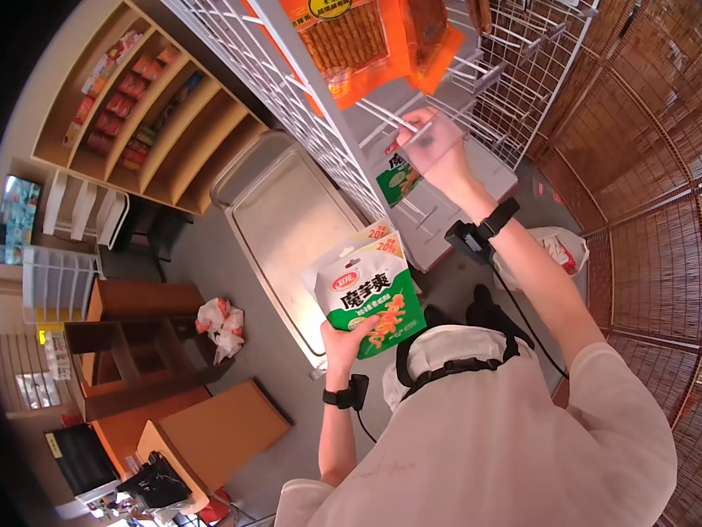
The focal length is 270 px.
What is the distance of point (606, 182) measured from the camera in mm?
703

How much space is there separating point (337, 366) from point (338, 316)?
0.086m

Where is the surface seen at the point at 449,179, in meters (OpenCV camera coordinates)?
(0.125, -0.109, 0.320)

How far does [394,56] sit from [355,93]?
0.219 feet

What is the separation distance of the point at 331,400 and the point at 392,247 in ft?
0.925

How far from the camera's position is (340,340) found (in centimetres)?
42.7

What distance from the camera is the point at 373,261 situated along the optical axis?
0.395 m

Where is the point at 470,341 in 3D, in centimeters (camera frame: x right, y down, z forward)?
(21.8, 14.5, 45.0)

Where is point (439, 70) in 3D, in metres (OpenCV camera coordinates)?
(0.114, -0.277, 0.296)

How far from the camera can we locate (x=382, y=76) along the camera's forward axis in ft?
0.880

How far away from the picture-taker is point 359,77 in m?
0.257

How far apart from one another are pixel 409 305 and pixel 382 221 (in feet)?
0.541

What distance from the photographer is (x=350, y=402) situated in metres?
0.458

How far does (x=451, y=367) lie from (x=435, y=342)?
0.088 metres

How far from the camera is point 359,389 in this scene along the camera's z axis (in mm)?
470

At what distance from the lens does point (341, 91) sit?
0.266 m

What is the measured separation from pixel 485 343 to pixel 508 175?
0.973 metres

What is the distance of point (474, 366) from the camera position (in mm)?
381
